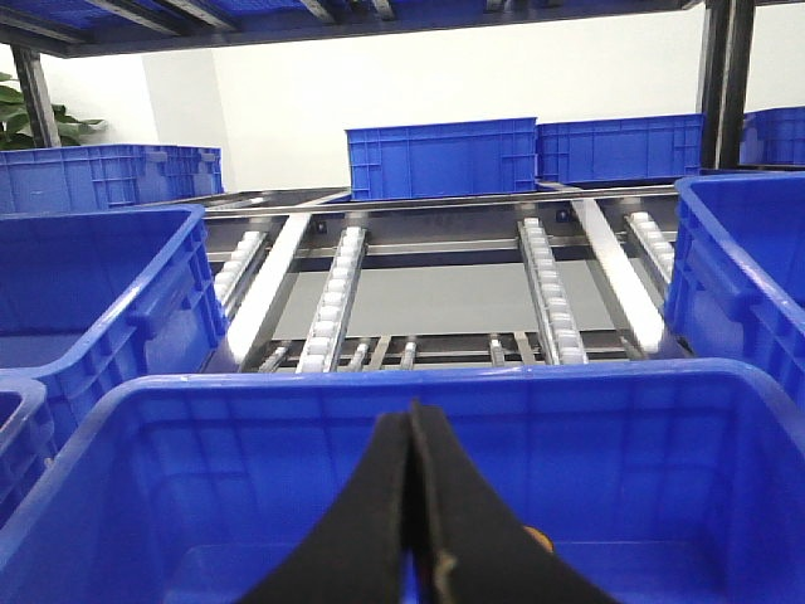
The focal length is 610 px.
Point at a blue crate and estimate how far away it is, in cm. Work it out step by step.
Position in the image: (471, 157)
Edge pixels: (351, 166), (534, 154)
Apparent size = √((534 − 351)² + (166 − 154)²) = 183 px
Real size ≈ 38.8 cm
Distance from the camera = focal length × real size ÷ apparent size = 610 × 38.8 ÷ 183 = 129.3 cm
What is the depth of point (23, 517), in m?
0.325
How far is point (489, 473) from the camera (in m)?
0.434
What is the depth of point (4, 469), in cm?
37.7
